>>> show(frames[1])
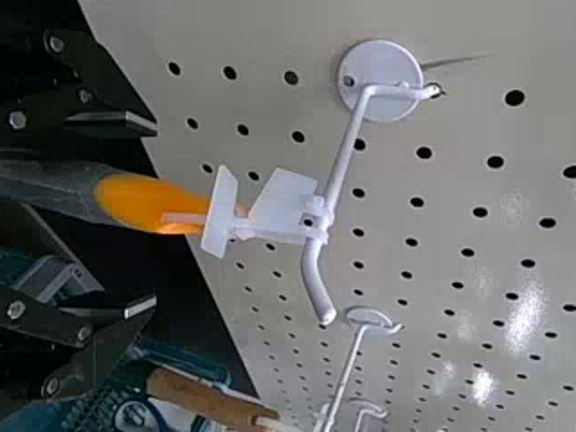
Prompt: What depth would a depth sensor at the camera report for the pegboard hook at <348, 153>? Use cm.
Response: 11.8

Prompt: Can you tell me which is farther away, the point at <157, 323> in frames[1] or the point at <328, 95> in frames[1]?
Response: point at <157, 323> in frames[1]

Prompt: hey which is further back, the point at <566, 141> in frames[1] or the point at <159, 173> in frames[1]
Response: point at <159, 173> in frames[1]

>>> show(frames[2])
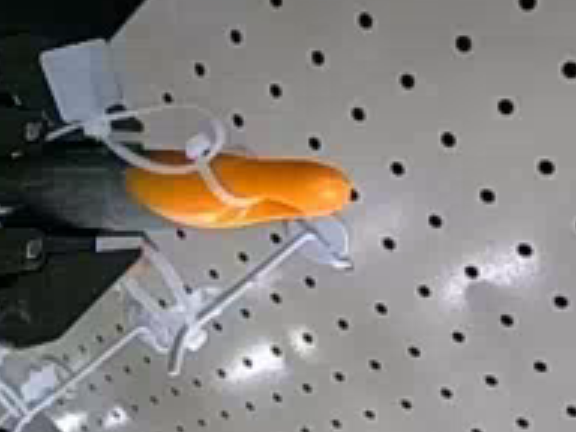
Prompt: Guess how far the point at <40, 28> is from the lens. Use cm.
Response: 38.2

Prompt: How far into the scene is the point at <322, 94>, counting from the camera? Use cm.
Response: 28.3

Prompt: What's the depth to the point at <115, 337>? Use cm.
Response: 47.0

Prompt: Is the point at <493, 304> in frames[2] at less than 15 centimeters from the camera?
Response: no

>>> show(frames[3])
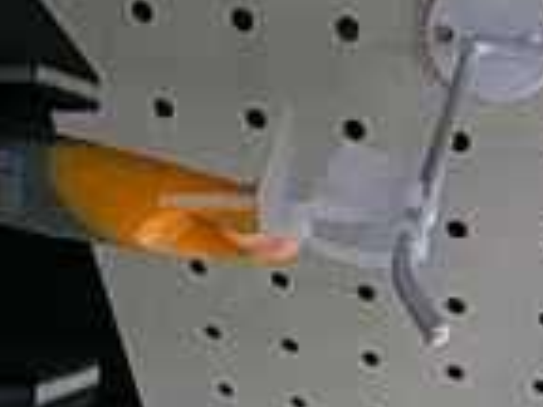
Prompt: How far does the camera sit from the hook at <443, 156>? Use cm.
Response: 15.0

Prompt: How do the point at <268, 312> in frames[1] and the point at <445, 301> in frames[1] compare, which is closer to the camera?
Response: point at <445, 301> in frames[1]

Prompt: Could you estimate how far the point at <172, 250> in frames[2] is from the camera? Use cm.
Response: 39.2

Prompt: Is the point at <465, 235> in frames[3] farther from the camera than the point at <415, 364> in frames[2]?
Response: no

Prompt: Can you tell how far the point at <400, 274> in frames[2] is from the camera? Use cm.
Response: 31.0

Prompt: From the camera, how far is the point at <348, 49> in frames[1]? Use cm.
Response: 14.7

